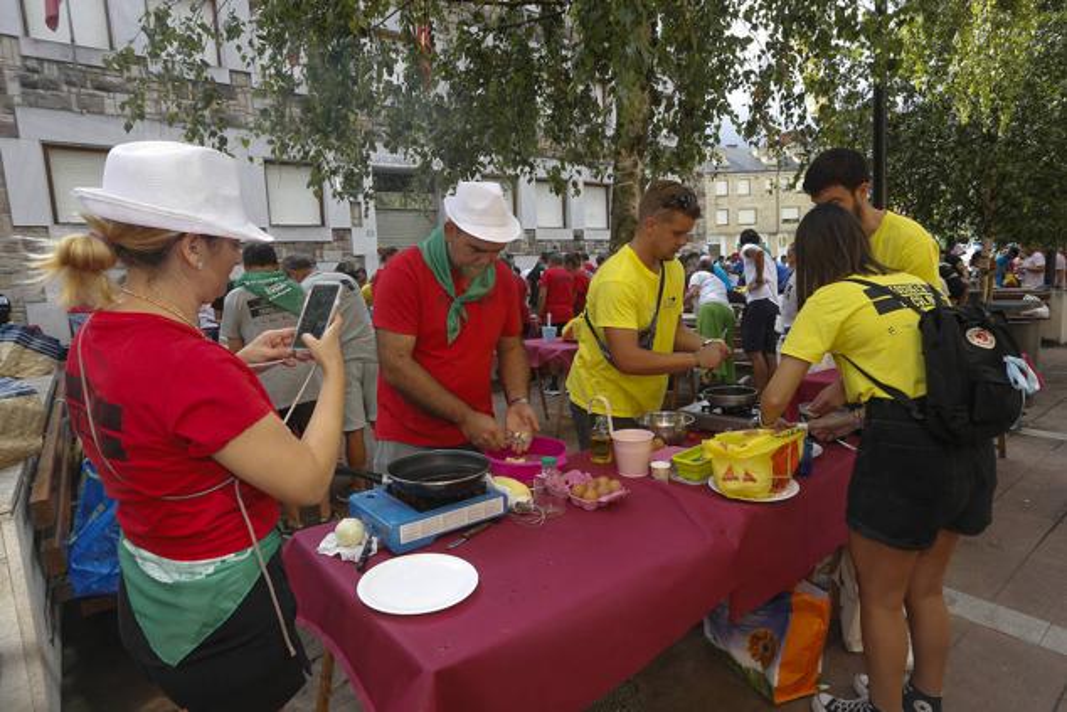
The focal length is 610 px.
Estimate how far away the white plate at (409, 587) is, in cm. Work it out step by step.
Opposite edges: (356, 584), (478, 583)
Real size: about 31.1 cm
Apparent size = sqrt((478 - 356)^2 + (584 - 583)^2) = 122 px
Depth = focal length * real size / apparent size = 610 * 31.1 / 122 = 155.5 cm
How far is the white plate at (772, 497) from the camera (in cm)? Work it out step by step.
Opposite edges: (709, 489), (800, 490)
Real size: about 32.0 cm
Apparent size = sqrt((800 - 709)^2 + (490 - 489)^2) = 91 px
Depth = focal length * real size / apparent size = 610 * 32.0 / 91 = 214.5 cm
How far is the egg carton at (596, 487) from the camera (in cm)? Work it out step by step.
Opposite edges: (564, 479), (628, 492)
Real size: about 21.3 cm
Apparent size = sqrt((628 - 564)^2 + (492 - 479)^2) = 65 px
Depth = focal length * real size / apparent size = 610 * 21.3 / 65 = 199.9 cm
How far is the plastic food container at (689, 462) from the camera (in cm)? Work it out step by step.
Opposite edges: (671, 464), (711, 464)
Real size: about 14.8 cm
Apparent size = 711 - 671 = 40 px
Depth = focal length * real size / apparent size = 610 * 14.8 / 40 = 225.7 cm
